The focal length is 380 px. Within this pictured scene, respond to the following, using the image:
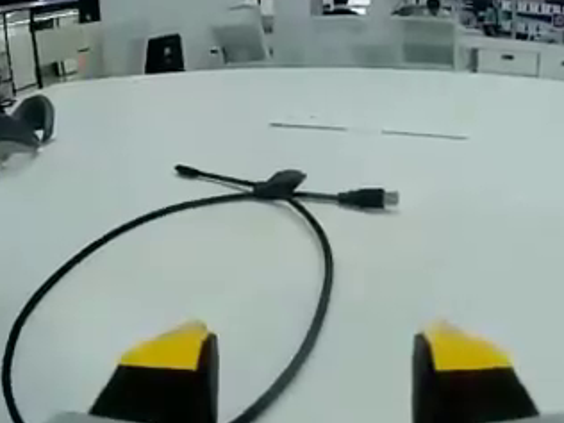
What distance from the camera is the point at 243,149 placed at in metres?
0.483

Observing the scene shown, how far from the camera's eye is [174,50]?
2.603 m

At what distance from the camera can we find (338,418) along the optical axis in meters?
0.152

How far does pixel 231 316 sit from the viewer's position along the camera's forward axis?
0.220 m

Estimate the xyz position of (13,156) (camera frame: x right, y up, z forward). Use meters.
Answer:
(-0.500, 0.079, 0.563)

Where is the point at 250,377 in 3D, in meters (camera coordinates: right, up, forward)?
(-0.017, -0.085, 0.179)

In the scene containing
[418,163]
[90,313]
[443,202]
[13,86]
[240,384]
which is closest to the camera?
[240,384]

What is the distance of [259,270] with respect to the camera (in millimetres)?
258

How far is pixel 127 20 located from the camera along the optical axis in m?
2.713

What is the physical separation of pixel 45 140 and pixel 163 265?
1.679ft

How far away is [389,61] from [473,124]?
724 millimetres

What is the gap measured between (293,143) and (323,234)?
0.232 m

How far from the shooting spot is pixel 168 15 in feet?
8.406

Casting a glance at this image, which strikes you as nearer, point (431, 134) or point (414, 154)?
point (414, 154)

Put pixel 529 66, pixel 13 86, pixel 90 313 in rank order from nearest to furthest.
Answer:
pixel 90 313 < pixel 529 66 < pixel 13 86

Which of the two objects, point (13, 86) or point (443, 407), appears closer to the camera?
point (443, 407)

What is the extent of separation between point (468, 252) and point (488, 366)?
6.80 inches

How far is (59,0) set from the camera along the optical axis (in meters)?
4.347

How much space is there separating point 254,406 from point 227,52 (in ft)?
9.118

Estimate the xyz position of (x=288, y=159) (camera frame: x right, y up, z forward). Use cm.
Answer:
(0.7, 6.0, 43.5)

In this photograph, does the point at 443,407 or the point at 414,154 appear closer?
the point at 443,407

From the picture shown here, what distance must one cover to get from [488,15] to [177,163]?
5805mm

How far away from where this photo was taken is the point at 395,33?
1083 mm
